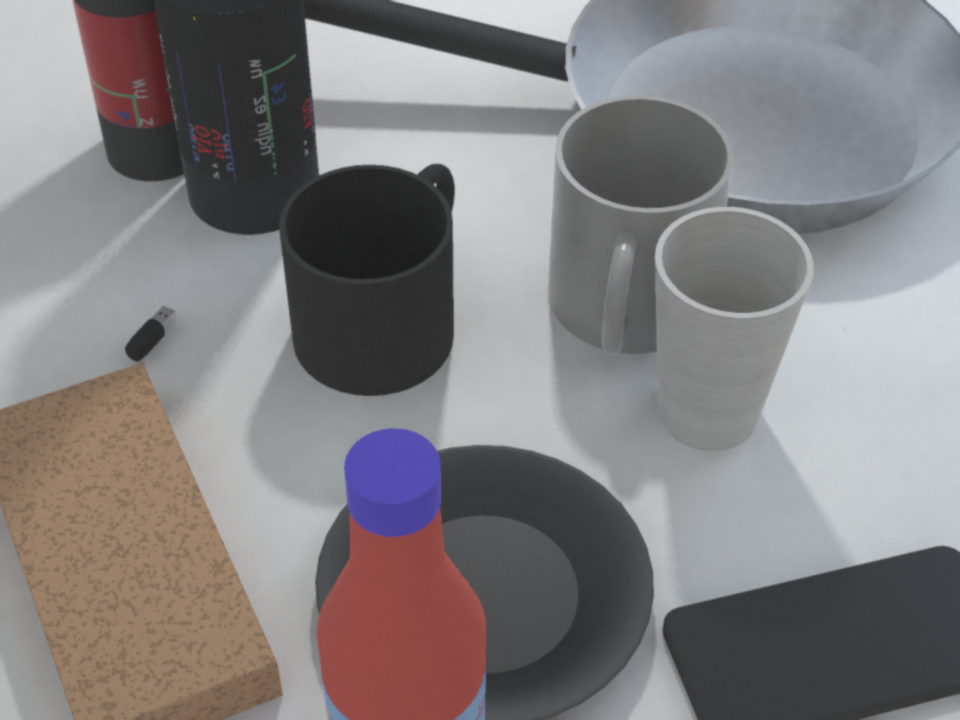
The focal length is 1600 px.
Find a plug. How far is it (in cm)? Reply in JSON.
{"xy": [150, 334], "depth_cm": 83.4}
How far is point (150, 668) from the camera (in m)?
0.68
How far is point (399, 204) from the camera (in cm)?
83.0
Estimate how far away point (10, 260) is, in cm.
88.6
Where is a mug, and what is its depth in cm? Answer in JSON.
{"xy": [371, 242], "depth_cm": 85.4}
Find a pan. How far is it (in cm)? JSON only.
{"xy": [754, 76], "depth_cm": 99.1}
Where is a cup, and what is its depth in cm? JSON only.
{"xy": [718, 346], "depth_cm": 73.0}
